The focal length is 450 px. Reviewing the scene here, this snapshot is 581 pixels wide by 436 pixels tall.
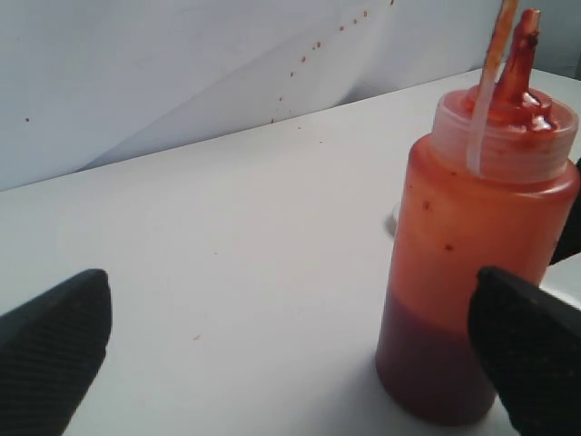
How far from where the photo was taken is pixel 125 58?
18.60 inches

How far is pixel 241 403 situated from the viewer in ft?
0.850

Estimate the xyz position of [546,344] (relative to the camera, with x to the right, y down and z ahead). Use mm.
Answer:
(47, 27, 82)

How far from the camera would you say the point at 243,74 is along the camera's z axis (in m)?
0.563

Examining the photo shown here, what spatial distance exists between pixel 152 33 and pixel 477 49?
0.607 m

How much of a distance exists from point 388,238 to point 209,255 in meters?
0.159

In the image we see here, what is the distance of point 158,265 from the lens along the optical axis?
1.193 ft

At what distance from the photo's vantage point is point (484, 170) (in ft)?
0.596

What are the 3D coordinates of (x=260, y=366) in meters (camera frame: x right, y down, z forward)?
(-0.018, 0.105, 0.281)

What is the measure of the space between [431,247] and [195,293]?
0.195 metres

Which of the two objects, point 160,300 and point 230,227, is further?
point 230,227

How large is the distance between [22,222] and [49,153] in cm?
9.4

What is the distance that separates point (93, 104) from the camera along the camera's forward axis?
0.478 m

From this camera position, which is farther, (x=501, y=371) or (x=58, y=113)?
(x=58, y=113)

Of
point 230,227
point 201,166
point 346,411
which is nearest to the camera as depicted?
point 346,411

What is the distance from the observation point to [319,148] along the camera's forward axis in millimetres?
569

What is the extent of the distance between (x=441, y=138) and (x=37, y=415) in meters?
0.173

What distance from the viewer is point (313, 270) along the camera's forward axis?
362mm

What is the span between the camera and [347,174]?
507mm

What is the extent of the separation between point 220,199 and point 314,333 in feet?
0.647

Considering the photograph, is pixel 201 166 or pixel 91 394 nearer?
pixel 91 394

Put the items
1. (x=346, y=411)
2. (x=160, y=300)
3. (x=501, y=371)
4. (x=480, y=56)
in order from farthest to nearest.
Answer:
(x=480, y=56) > (x=160, y=300) > (x=346, y=411) > (x=501, y=371)

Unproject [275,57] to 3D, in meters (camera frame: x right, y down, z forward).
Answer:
(-0.017, -0.181, 0.578)
